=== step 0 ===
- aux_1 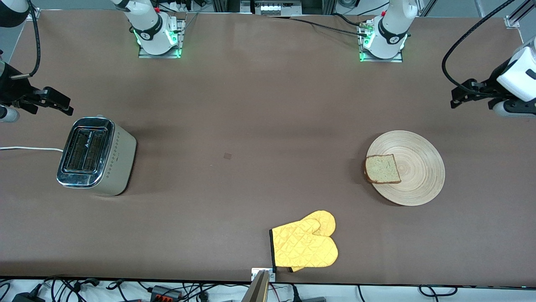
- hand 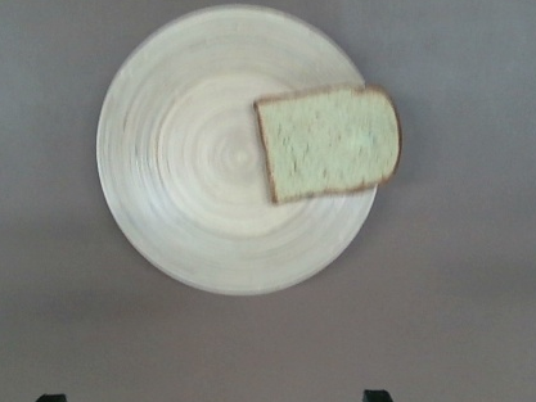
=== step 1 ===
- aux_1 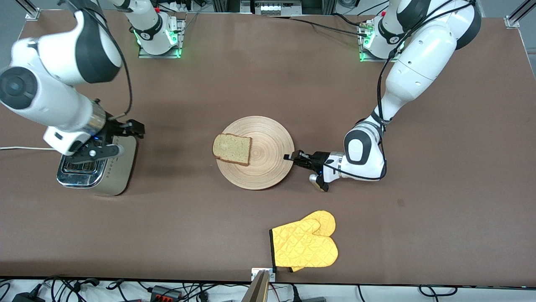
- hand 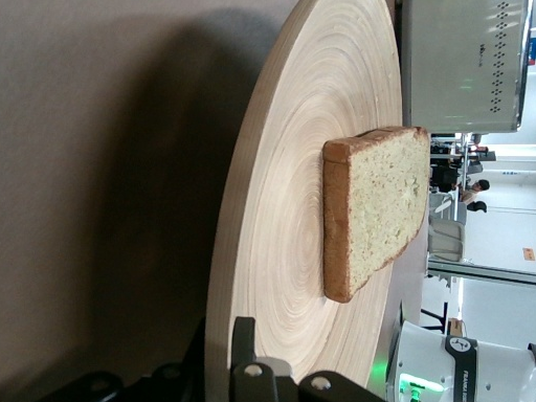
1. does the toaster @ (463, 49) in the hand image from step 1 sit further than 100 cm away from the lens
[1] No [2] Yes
1
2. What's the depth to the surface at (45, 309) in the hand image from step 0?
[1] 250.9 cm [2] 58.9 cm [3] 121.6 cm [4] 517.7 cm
2
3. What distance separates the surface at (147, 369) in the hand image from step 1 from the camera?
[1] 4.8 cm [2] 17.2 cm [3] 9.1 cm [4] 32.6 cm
2
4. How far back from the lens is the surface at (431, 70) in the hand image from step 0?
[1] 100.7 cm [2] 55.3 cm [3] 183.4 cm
2
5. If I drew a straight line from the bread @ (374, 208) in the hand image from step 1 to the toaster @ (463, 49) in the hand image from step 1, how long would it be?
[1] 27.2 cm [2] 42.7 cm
2
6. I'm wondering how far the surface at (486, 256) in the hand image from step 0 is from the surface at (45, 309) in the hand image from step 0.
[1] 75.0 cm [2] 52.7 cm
2
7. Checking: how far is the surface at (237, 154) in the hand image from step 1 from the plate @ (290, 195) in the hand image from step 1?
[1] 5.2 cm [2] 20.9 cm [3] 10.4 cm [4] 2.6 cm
3
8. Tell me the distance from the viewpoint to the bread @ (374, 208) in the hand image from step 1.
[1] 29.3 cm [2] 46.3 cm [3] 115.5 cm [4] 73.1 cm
1
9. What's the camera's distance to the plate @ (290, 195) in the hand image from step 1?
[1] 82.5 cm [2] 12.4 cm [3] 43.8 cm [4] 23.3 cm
4
